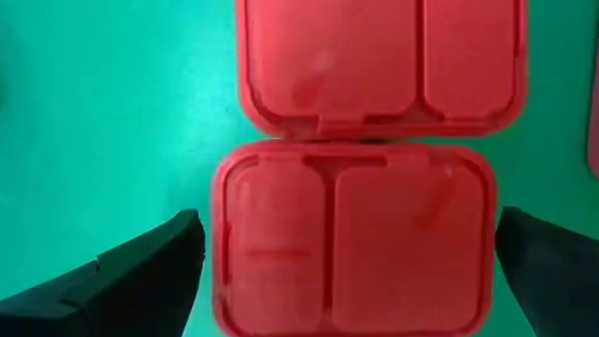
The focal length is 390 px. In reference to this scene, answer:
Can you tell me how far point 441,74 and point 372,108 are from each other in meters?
0.017

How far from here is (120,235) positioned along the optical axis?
0.559 ft

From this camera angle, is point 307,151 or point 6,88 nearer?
point 307,151

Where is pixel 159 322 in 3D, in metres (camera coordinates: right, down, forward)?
(-0.029, 0.032, 0.081)

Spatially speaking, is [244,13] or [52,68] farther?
[52,68]

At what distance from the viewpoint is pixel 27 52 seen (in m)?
0.162

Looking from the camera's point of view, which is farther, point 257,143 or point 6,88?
point 6,88

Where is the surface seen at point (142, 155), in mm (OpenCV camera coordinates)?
(-67, -6, 168)

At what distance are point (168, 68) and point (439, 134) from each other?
120mm

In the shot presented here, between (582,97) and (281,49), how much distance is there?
16.1 cm

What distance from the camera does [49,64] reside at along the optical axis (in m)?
0.163

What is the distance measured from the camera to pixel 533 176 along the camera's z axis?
17.5 cm

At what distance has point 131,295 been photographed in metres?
0.071

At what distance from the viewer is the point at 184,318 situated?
9.4 centimetres

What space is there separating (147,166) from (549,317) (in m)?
0.151

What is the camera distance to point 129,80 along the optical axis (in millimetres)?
165

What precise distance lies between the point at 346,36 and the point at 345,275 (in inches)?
2.10

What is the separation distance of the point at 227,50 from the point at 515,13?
113 mm

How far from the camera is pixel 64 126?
16.5 centimetres

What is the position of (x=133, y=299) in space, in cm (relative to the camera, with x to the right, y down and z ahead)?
(-3.0, 2.4, 7.2)

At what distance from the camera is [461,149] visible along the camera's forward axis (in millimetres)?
89
